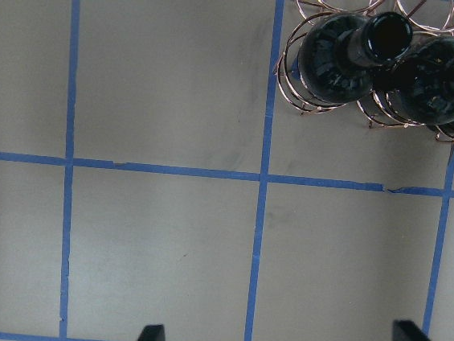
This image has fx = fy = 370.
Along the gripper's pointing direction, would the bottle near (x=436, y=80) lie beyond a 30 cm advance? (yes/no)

No

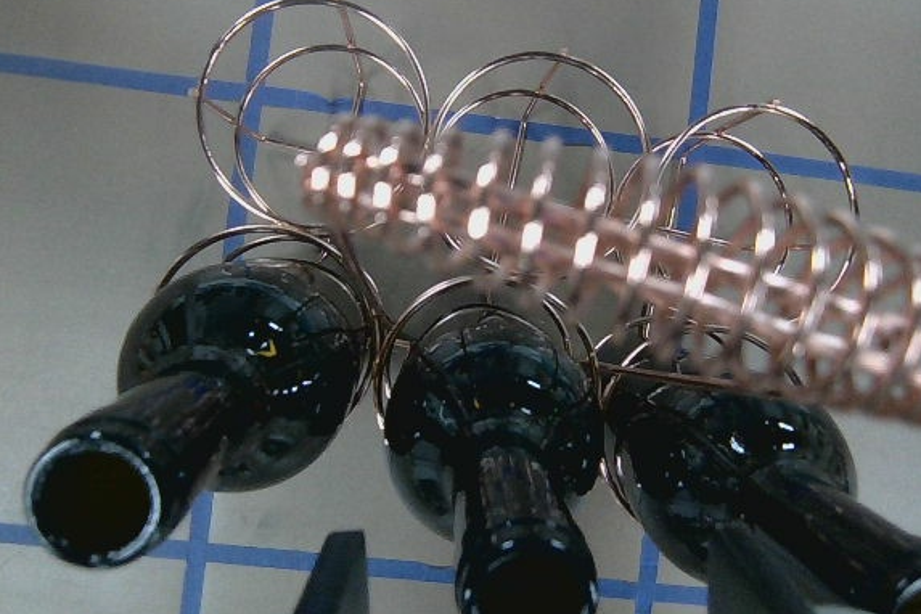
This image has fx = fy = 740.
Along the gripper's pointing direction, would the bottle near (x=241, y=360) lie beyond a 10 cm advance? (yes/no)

No

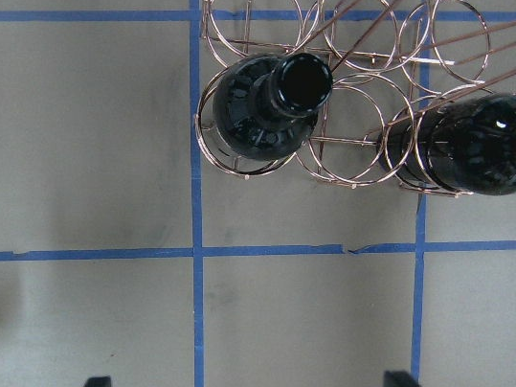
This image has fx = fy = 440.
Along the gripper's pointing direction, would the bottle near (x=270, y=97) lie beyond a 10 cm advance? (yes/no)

No

